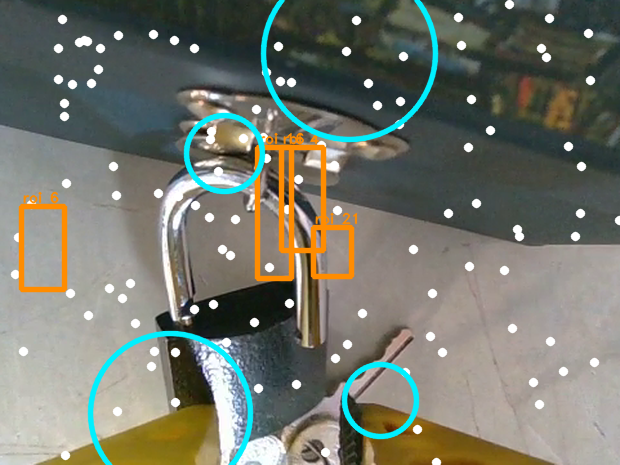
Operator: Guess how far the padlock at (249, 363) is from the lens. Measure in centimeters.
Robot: 8.6 cm.
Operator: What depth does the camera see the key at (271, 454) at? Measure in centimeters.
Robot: 10.8 cm.
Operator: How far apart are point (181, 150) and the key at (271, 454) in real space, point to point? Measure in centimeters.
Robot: 6.7 cm.
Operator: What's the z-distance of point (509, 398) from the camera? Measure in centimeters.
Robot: 12.7 cm.
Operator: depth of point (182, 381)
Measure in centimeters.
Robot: 8.5 cm.
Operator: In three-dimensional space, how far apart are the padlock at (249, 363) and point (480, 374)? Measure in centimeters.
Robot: 6.6 cm.
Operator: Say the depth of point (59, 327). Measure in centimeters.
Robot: 10.2 cm.
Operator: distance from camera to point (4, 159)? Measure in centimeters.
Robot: 10.0 cm.
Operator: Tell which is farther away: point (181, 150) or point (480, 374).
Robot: Point (480, 374).
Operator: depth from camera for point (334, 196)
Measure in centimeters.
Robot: 11.1 cm.
